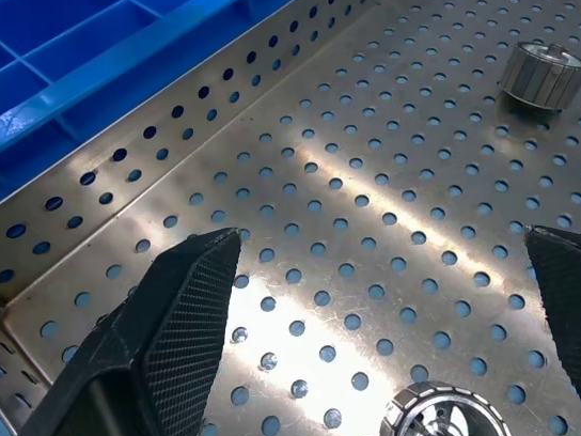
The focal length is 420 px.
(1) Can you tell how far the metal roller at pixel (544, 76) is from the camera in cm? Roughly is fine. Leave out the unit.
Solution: 21
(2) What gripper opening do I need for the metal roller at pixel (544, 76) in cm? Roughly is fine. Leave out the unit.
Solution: 4
